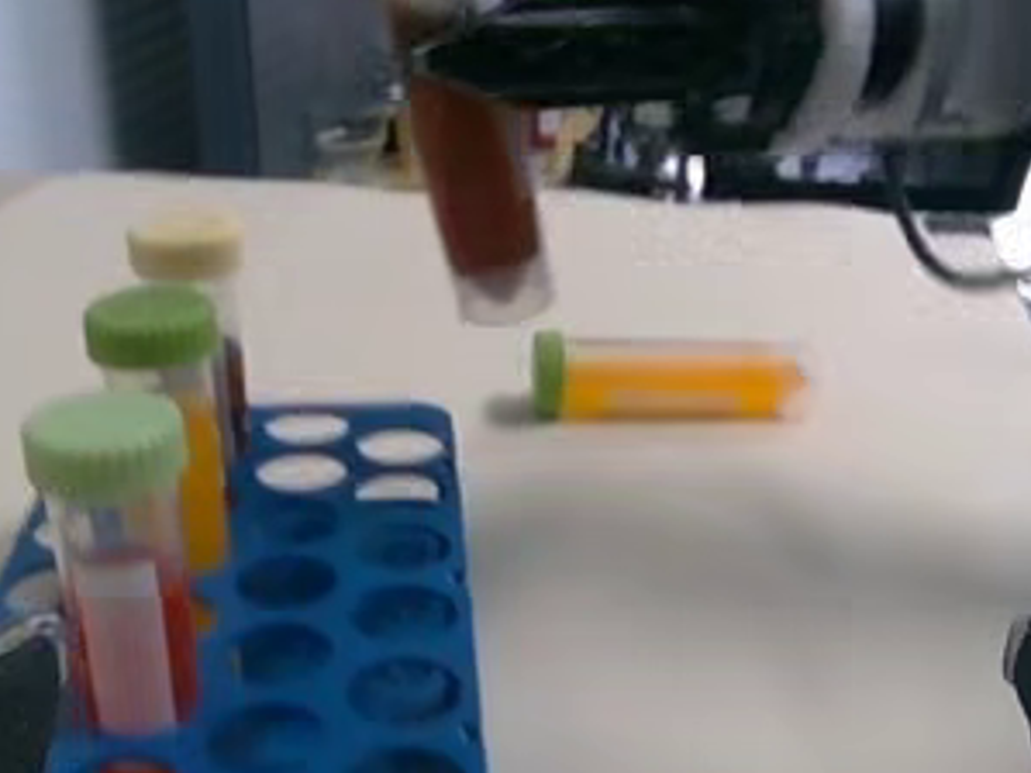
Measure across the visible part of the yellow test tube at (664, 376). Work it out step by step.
Real size ~ 11.3 cm
Edge pixels: (536, 376), (805, 376)
Size in the image = 805 - 536 = 269 px
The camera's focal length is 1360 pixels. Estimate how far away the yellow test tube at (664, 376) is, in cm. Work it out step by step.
Distance from the camera = focal length * real size / size in the image = 1360 * 11.3 / 269 = 57.1 cm
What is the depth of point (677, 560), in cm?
45.6
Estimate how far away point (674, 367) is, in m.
0.56
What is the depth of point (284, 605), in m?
0.38
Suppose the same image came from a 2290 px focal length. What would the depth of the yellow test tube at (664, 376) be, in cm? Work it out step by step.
Distance from the camera = focal length * real size / size in the image = 2290 * 11.3 / 269 = 96.2 cm
